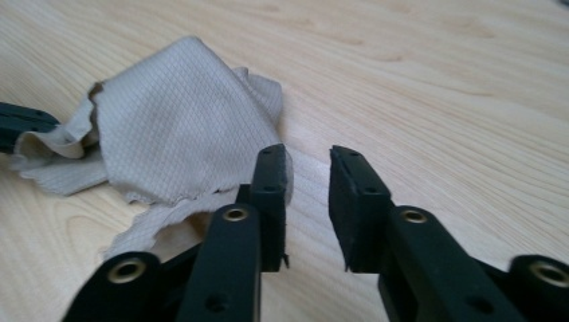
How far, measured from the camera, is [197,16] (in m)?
0.26

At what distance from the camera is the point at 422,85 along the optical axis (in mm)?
202

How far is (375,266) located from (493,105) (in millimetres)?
171

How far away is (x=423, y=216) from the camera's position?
7.0 cm

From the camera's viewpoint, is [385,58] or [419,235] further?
[385,58]

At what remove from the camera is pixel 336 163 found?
0.313 ft

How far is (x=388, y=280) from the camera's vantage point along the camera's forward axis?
0.239ft

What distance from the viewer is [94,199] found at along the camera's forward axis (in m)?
0.17

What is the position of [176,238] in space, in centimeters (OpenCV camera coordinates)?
(-5.0, 3.6, 13.5)

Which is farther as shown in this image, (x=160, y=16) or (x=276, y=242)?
(x=160, y=16)

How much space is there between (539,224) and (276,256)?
0.496ft

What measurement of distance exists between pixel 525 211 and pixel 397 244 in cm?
13.3

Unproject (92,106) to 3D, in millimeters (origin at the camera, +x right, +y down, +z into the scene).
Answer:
(-106, -30, 160)

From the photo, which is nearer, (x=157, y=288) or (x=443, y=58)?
(x=157, y=288)

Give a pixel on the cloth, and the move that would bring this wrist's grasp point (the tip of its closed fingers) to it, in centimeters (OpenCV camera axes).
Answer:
(173, 126), offset (-6.8, -2.5, 4.5)

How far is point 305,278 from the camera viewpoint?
14.2 centimetres

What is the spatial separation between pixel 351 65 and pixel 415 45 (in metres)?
0.06

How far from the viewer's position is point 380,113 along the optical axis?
19.2 cm
